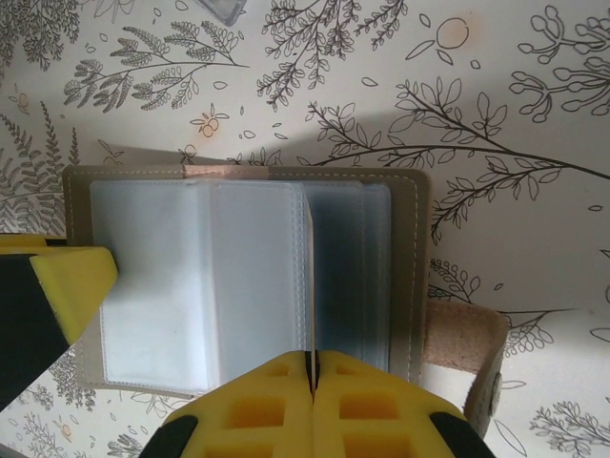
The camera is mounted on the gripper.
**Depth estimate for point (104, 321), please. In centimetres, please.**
16.6 cm.

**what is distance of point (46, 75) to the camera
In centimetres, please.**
19.1 cm.

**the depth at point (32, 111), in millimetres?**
201 mm.

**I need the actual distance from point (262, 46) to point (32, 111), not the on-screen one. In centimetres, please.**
14.8 cm.

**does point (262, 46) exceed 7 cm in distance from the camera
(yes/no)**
Yes.

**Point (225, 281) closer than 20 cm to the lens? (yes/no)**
Yes.

